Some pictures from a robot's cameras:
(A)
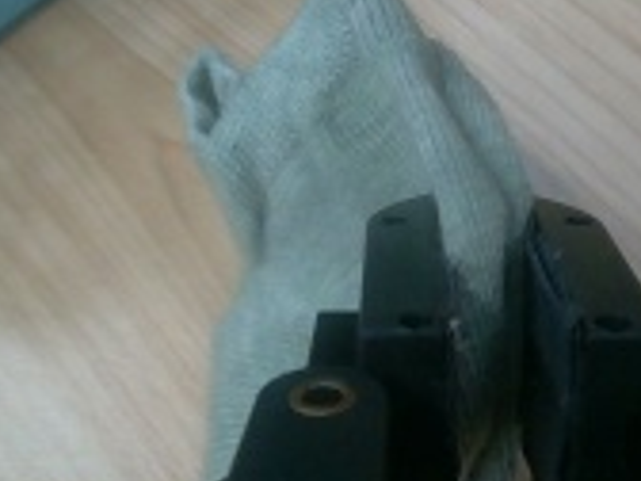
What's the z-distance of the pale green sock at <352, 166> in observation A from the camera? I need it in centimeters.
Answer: Around 13.1 cm.
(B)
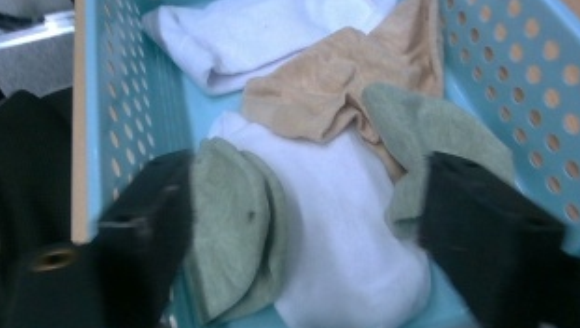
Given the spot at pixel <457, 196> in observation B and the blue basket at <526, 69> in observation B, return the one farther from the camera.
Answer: The blue basket at <526, 69> in observation B is further away.
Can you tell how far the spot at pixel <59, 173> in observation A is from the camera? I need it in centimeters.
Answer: About 18.4 cm from the camera.
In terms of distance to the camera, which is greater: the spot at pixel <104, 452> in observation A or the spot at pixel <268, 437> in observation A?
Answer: Farther: the spot at pixel <104, 452> in observation A
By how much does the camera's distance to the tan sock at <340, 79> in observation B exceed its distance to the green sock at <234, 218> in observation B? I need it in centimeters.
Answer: Depth difference is 6.1 cm.
